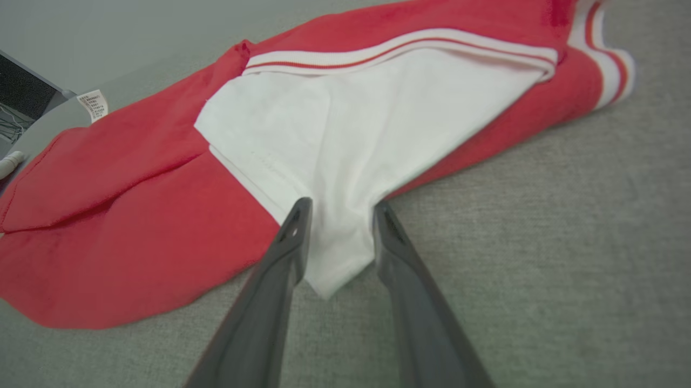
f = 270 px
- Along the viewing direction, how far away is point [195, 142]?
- ~0.155 meters
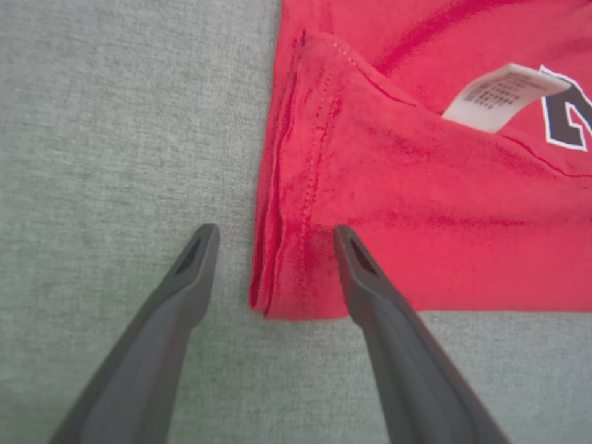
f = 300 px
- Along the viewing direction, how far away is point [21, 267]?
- ~0.087 meters
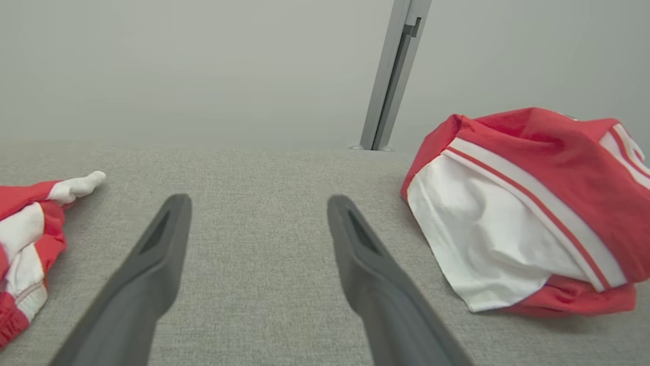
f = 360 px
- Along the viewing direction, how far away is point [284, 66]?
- ~0.673 meters
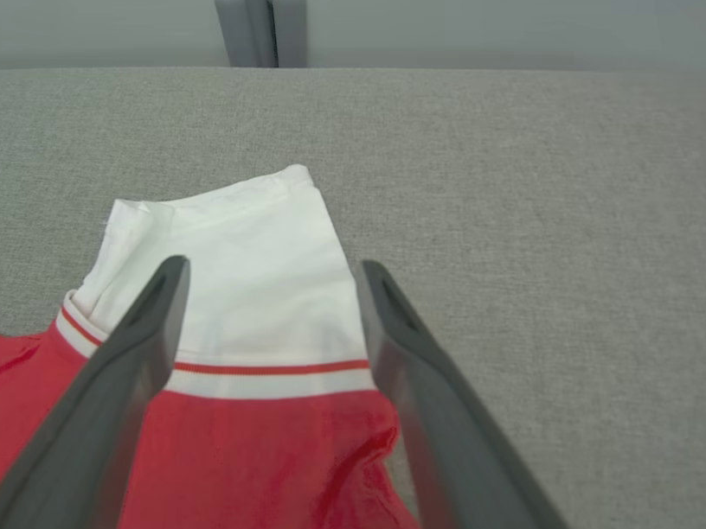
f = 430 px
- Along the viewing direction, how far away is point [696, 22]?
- ~0.489 meters
